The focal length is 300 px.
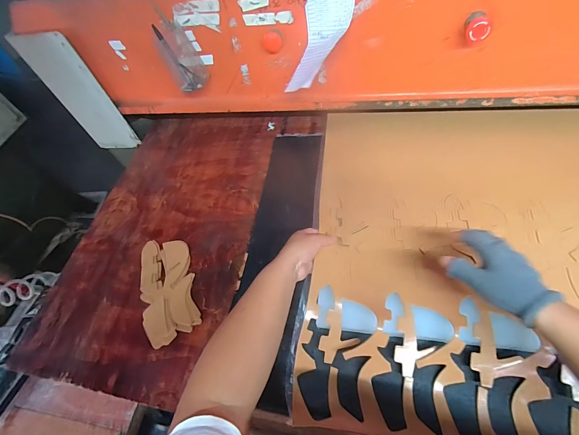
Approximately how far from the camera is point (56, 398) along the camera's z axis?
72.7cm

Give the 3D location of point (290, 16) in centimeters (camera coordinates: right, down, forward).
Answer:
(0.1, -37.2, 55.4)

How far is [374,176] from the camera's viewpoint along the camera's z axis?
628 millimetres

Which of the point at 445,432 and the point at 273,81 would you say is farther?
the point at 273,81

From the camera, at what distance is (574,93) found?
22.08 inches

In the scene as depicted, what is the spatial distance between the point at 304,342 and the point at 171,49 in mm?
617

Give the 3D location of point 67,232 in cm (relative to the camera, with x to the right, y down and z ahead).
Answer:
(-141.8, 9.3, 191.0)

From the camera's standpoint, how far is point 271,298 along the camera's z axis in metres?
0.38

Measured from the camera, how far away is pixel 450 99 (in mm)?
609

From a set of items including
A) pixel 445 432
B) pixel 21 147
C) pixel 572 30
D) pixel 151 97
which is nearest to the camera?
pixel 445 432

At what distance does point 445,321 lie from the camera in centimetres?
43.9

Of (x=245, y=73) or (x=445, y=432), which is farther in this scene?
(x=245, y=73)

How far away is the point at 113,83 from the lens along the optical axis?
29.67 inches

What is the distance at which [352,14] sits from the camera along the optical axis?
1.712 ft

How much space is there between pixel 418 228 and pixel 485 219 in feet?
0.36

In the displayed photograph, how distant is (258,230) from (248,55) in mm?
372

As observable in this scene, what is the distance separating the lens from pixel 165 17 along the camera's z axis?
0.60 m

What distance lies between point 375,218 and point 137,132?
2.455 feet

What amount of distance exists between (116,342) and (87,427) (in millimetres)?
305

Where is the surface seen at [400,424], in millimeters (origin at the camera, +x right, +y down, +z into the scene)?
(153, 283, 411)

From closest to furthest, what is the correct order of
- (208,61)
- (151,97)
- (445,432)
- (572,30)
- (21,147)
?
(445,432) → (572,30) → (208,61) → (151,97) → (21,147)

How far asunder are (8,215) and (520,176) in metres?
1.94
